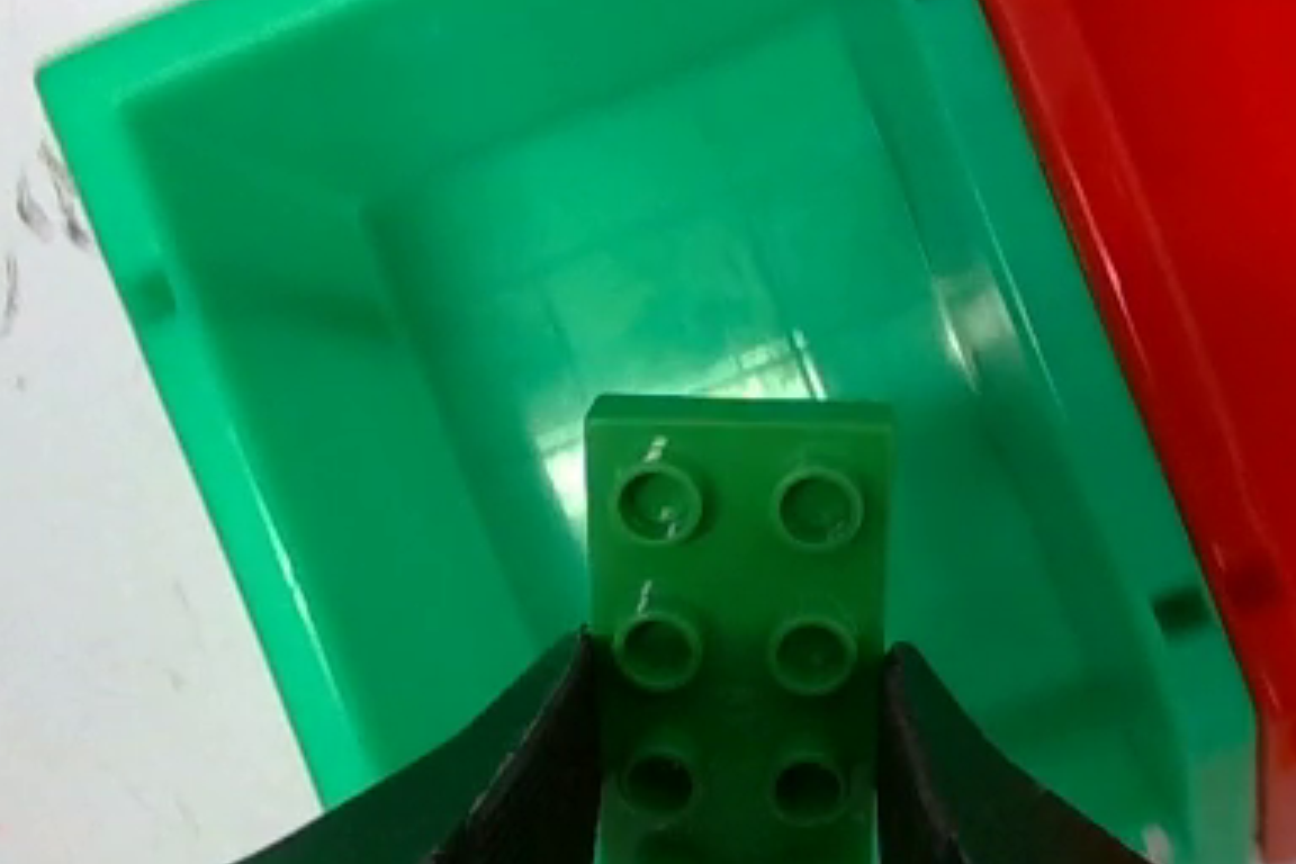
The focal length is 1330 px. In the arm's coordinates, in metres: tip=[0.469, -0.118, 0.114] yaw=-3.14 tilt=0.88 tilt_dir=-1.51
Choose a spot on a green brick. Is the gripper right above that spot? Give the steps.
Green brick: pixel (734, 507)
Where the gripper would land: (739, 664)
Offset right in the picture ≈ 0.001 m
Offset up in the picture ≈ 0.017 m
Picture right, in the arm's axes = (cos(yaw), sin(yaw)) = (cos(-3.14), sin(-3.14)) = (-1.000, -0.002)
Picture up, in the arm's axes = (-sin(yaw), cos(yaw)) = (0.002, -1.000)
Move = offset right · picture right + offset up · picture up = 0.001 · (-1.000, -0.002) + 0.017 · (0.002, -1.000) = (-0.001, -0.017) m
Goal = tip + move = (0.469, -0.118) + (-0.001, -0.017) = (0.468, -0.135) m
Length of the move = √((-0.001)² + (-0.017)²) = 0.017 m
Lined up (within 0.02 m)? 0.017 < 0.02, so yes
